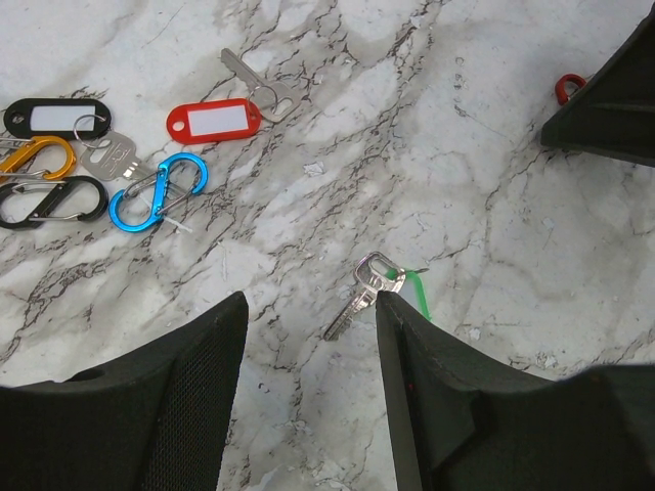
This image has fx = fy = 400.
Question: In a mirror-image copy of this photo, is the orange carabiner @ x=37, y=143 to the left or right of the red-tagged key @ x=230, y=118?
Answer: right

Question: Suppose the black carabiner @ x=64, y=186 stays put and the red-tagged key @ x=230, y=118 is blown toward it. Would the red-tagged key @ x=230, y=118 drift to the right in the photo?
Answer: no

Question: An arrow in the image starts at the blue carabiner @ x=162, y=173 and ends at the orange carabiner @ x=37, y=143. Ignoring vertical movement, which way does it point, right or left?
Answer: left

